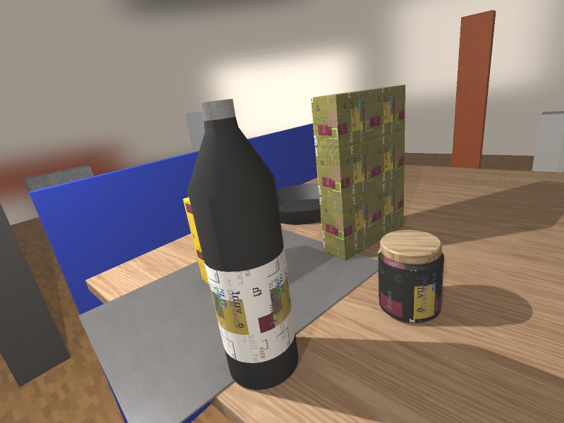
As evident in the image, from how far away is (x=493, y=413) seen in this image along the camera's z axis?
0.997ft

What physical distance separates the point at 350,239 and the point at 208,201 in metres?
0.373

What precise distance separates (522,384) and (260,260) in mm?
303

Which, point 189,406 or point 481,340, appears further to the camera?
point 481,340

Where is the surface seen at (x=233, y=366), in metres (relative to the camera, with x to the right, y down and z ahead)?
(-0.055, 0.178, 0.360)

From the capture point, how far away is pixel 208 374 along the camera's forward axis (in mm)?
386

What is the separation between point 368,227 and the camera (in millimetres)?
625

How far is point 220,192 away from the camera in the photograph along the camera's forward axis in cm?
27.8

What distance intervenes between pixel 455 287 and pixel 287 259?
0.297 m

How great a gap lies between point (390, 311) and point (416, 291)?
0.169ft

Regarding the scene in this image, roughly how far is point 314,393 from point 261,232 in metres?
0.195

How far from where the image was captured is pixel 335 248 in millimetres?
612

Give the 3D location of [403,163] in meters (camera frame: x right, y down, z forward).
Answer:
(0.256, -0.100, 0.661)

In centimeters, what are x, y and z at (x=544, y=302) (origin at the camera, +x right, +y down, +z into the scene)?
(36.3, 12.6, 43.5)

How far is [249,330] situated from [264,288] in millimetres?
50

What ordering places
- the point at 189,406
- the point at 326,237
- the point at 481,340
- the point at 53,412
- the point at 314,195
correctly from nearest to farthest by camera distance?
the point at 189,406, the point at 481,340, the point at 326,237, the point at 314,195, the point at 53,412

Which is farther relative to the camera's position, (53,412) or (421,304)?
(53,412)

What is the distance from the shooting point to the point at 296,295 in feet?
1.690

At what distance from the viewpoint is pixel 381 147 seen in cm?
60.1

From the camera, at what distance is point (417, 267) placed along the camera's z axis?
1.294 ft

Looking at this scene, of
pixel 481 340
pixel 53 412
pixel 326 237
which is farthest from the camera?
pixel 53 412

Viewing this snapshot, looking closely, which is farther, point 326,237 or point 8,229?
point 8,229

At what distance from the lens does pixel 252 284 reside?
1.018 feet
